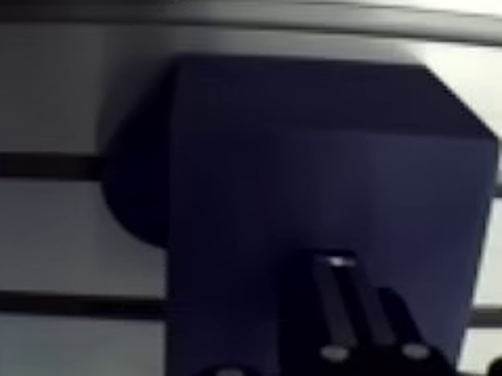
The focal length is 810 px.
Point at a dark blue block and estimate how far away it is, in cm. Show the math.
Pixel: (335, 156)
Opposite edges: (169, 220), (486, 220)
Apparent span = 486 - 169 = 317 px
Physical span ≈ 7.3 cm
Depth = focal length * physical span / apparent span = 810 * 7.3 / 317 = 18.7 cm
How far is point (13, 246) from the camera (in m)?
0.261
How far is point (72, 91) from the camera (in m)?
0.239
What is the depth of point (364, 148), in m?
0.174
